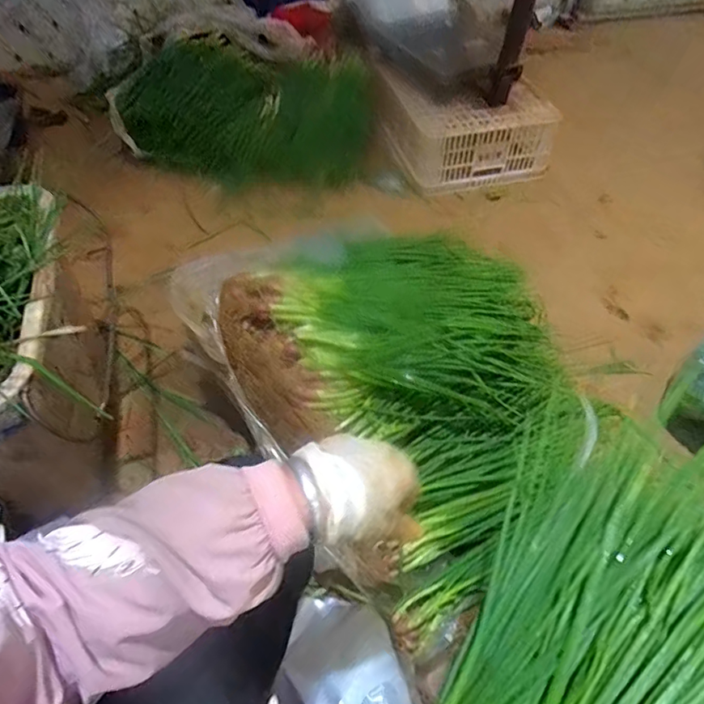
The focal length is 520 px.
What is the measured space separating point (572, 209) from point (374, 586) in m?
1.117

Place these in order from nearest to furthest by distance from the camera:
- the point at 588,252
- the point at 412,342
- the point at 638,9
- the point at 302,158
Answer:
the point at 412,342 → the point at 588,252 → the point at 302,158 → the point at 638,9

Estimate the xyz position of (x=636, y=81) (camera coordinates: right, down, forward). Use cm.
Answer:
(98.9, -94.1, 179.7)

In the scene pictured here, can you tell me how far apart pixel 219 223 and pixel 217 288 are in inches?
23.82

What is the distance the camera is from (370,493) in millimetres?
330

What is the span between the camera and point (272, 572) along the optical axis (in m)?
0.306

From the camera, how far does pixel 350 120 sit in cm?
151.5

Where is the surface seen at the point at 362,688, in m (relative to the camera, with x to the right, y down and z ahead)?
(0.012, 0.369, 0.568)

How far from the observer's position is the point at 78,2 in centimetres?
163.3

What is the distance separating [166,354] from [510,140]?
1.041m

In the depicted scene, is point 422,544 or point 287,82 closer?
point 422,544

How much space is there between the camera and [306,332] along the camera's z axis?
702 mm

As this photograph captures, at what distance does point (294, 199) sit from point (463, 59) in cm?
55.7

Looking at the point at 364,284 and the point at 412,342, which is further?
the point at 364,284

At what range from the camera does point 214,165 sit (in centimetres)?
148.1

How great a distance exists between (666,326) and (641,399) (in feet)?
0.630

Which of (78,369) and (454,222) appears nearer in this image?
(78,369)

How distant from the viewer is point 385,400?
70.0 centimetres

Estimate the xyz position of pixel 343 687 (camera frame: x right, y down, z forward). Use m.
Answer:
(-0.010, 0.378, 0.583)

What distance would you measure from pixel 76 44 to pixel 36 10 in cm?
15.1

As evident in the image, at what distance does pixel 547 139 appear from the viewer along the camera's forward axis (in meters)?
1.404

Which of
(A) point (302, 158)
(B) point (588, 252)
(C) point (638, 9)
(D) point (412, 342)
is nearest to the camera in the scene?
(D) point (412, 342)

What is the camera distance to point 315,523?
1.047ft
